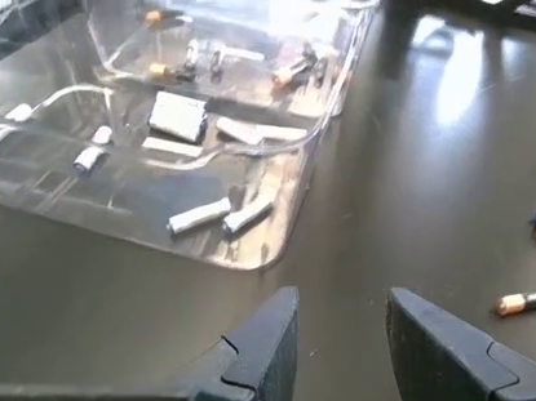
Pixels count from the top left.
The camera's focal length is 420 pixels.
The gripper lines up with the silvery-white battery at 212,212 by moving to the left.
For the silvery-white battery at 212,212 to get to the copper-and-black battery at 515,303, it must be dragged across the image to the right.
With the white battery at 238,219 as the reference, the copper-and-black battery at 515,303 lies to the right in the picture.
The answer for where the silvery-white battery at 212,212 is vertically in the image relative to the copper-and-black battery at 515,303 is up.
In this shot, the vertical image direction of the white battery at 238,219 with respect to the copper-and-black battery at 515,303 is up.
